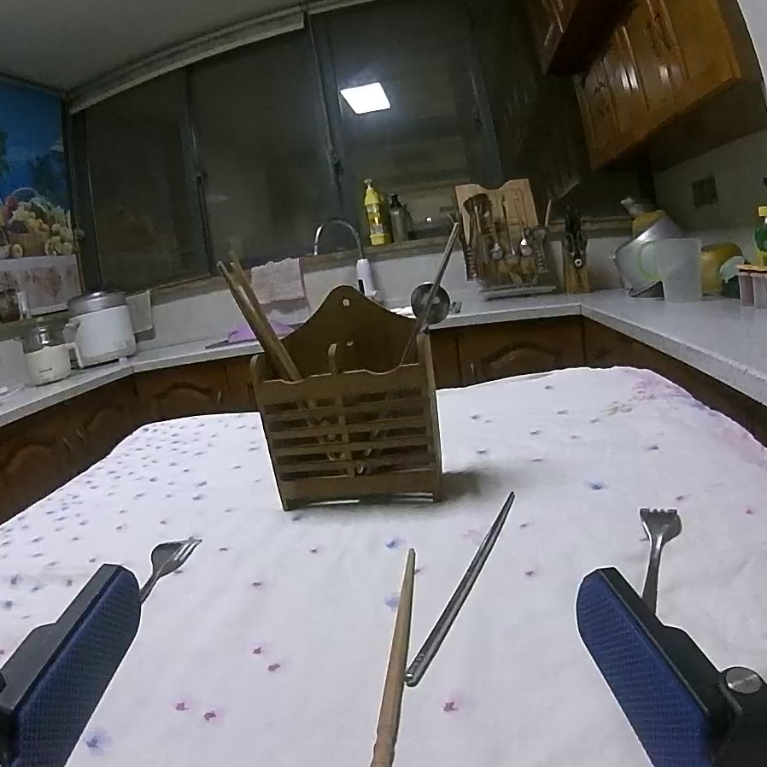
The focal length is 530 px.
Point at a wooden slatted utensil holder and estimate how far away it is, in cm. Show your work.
Location: (355, 430)
Opposite edges: (335, 288), (353, 498)
Apparent size = √((353 − 335)² + (498 − 288)²) = 211 px
True size ≈ 19.0 cm
Depth = focal length × true size / apparent size = 530 × 19.0 / 211 = 47.7 cm
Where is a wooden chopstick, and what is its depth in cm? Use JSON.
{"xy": [389, 719], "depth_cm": 20.8}
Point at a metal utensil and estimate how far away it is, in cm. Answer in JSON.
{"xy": [659, 523], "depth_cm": 31.7}
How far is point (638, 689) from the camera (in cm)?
7.6
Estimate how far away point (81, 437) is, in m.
1.407
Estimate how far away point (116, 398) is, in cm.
158.2
